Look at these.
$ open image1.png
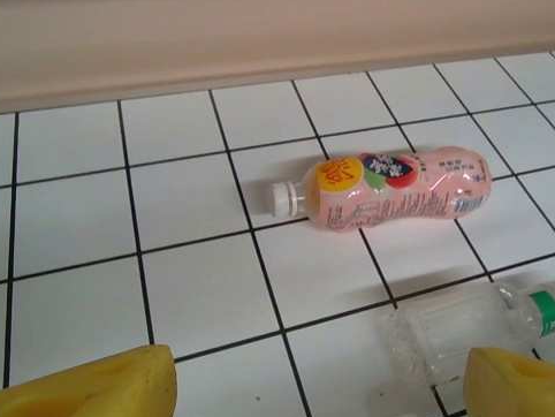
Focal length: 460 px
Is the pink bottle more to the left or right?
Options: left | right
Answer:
right
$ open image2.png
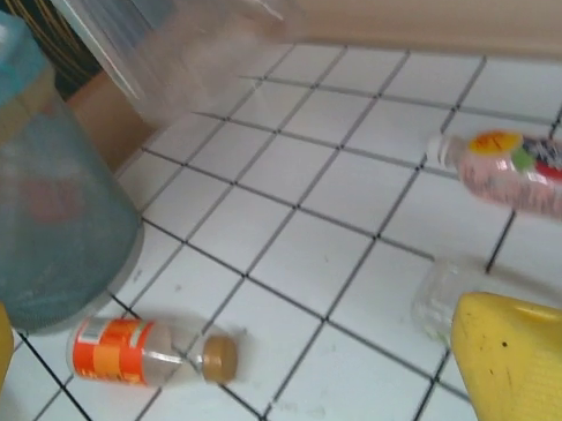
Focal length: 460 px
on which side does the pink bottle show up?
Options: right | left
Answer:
right
